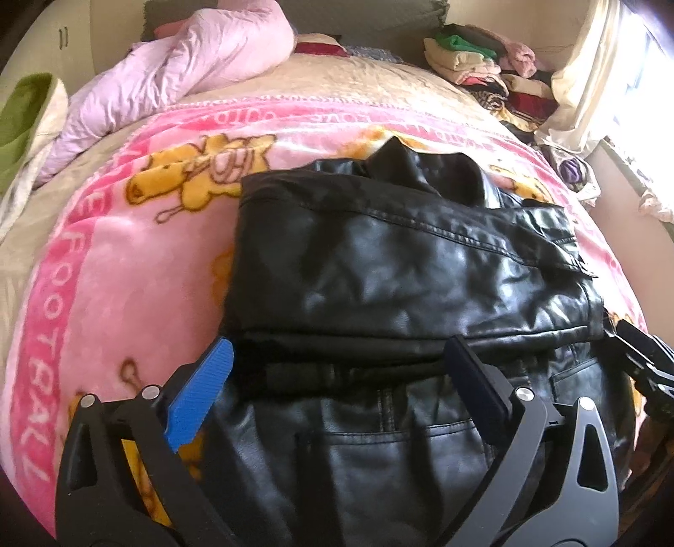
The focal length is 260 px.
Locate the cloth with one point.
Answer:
[21,122]

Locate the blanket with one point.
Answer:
(105,269)

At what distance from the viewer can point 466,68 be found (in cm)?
101.1

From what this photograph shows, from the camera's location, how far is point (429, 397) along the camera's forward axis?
0.517 ft

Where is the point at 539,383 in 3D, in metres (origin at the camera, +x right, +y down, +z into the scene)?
(0.182, 0.103, 0.163)

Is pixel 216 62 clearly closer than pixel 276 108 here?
No

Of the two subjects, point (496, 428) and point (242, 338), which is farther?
point (242, 338)

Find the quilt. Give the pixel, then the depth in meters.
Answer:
(181, 72), 0.431 meters

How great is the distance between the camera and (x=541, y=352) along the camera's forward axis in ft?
0.579

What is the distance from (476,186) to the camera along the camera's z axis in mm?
290

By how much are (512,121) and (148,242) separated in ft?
5.871

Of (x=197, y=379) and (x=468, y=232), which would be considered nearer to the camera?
(x=197, y=379)

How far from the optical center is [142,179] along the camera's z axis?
0.819 ft

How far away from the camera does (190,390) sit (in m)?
0.072

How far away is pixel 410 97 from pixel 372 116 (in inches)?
14.80

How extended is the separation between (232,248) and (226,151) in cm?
18.1

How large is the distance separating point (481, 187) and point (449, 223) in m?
0.127

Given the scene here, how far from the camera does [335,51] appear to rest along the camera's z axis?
3.555 ft

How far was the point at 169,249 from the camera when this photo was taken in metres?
0.209

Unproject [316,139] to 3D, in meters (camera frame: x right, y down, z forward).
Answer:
(-0.030, -0.193, 0.352)
